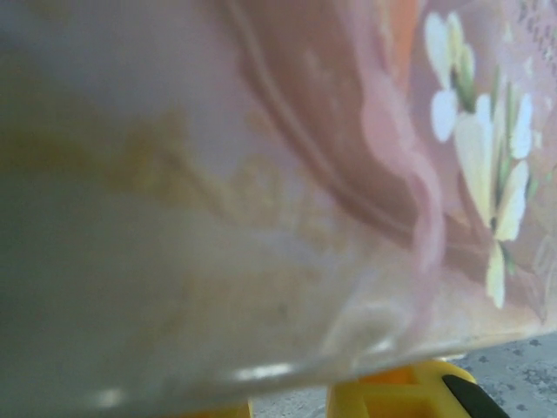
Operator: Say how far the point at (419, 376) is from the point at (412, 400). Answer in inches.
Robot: 0.2 in.
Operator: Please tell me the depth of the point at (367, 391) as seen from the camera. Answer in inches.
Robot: 2.3 in.
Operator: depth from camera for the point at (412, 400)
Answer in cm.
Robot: 5.6 cm.
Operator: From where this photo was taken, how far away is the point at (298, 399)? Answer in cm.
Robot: 25.0 cm.
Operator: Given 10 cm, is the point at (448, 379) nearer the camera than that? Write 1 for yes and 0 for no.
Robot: 1
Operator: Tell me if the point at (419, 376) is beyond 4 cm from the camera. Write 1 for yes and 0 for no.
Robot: 1
